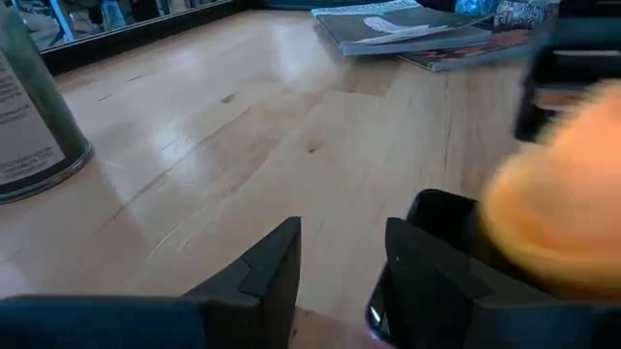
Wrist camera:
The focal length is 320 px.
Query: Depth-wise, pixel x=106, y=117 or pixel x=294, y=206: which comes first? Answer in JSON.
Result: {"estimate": "pixel x=294, y=206"}
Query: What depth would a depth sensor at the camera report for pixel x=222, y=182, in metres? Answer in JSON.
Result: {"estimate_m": 0.180}
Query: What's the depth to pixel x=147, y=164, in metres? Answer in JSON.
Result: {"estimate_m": 0.197}
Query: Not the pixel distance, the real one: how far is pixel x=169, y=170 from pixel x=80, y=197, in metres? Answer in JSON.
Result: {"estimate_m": 0.048}
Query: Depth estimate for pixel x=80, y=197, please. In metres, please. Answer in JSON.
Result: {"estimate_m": 0.172}
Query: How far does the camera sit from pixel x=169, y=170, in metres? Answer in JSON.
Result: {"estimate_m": 0.191}
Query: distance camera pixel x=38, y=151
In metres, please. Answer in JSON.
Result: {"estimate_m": 0.167}
